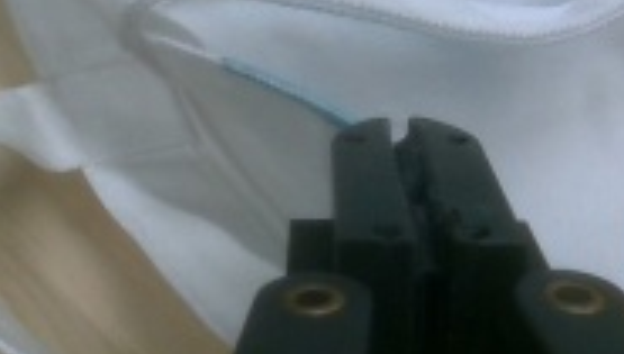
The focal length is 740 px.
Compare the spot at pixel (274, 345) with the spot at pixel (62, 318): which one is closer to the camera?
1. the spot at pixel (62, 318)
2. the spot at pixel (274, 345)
2

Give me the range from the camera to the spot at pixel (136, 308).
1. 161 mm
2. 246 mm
1

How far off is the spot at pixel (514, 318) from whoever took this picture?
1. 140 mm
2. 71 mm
2

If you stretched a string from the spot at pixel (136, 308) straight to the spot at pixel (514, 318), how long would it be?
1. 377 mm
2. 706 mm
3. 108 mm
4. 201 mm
3

